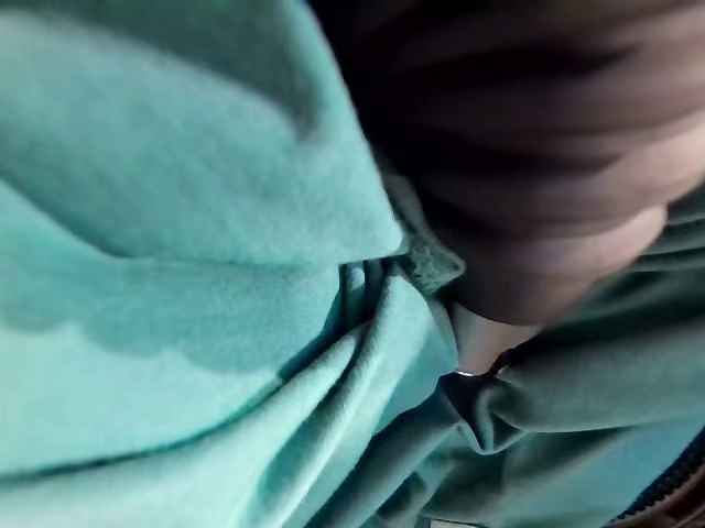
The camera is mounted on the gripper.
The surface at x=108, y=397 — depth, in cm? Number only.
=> 4.8
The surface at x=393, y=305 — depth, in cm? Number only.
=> 6.7
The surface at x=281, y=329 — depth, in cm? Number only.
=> 6.0
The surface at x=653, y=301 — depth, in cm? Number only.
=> 8.5
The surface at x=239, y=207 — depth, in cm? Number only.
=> 5.2
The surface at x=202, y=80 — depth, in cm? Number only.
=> 4.4
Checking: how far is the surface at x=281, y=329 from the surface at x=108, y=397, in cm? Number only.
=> 2.6
